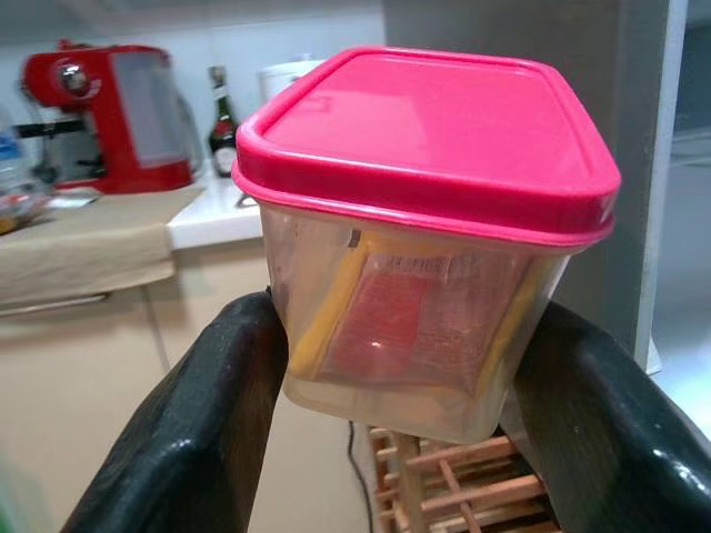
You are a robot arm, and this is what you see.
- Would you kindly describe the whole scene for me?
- Two dark gripper fingers are holding a translucent container with a bright lid and some packets inside. Behind it is a kitchen counter with a red appliance and a dark bottle, above pale cabinets. A wooden slatted object can be seen lower down.
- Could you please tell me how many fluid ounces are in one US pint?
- There are 16 US fluid ounces in one US pint.
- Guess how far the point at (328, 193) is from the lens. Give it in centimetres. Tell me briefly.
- The range from the camera to the point at (328, 193) is 6.7 cm.
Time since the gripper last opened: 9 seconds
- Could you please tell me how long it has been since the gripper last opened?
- It has been 9 seconds since the gripper last opened.
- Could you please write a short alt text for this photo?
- A gripper holds a clear plastic container with a pink lid in a kitchen.
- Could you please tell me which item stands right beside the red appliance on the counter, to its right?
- A dark bottle
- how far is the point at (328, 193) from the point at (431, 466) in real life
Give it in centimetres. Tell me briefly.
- The Euclidean distance from the point at (431, 466) to the point at (328, 193) measures 38.7 cm.
